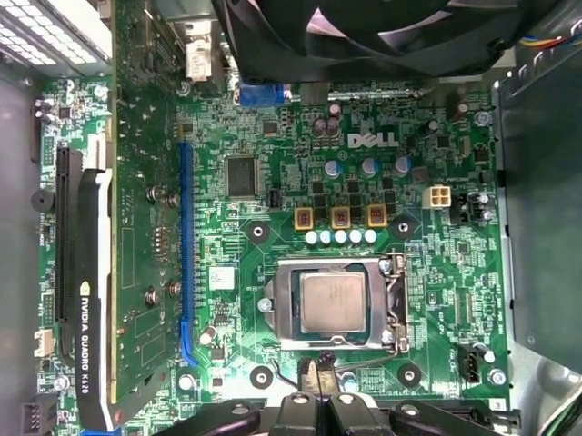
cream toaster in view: NO.
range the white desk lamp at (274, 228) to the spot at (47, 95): Not in this picture.
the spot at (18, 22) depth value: 15.1 cm.
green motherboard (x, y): (273, 181)
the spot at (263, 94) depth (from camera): 17.9 cm.
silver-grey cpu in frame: YES.
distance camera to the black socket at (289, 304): 18.3 cm.
